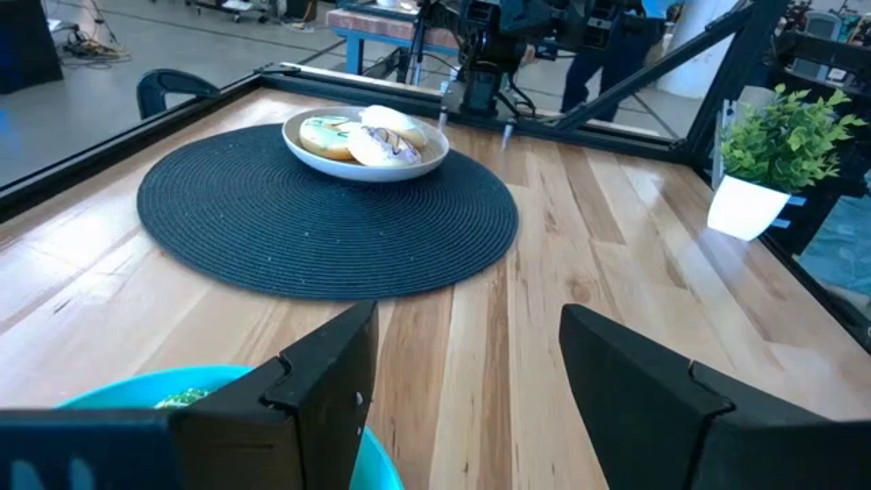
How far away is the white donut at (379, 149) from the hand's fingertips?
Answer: 383mm
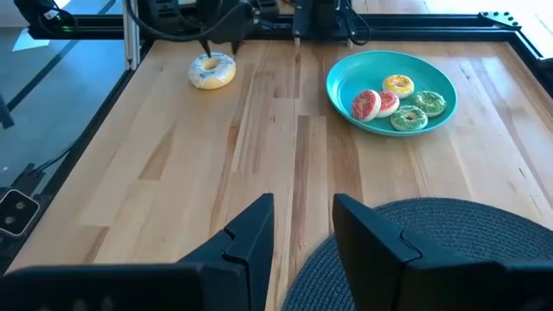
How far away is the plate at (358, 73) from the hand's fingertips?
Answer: 434mm
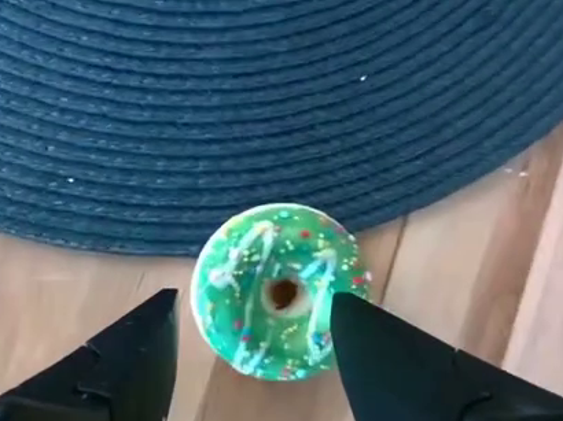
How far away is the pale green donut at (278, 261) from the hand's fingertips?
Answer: 15mm
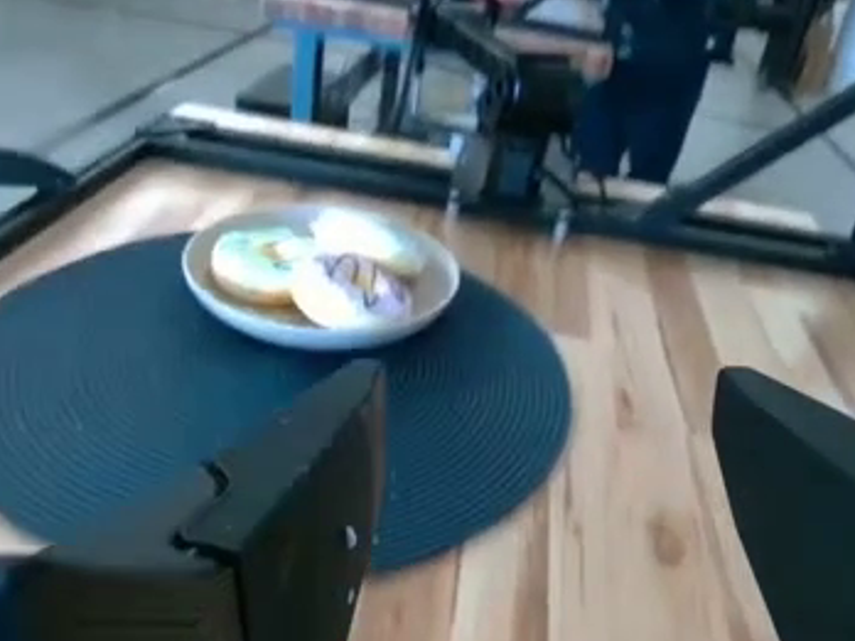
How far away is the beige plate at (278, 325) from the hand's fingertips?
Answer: 426mm
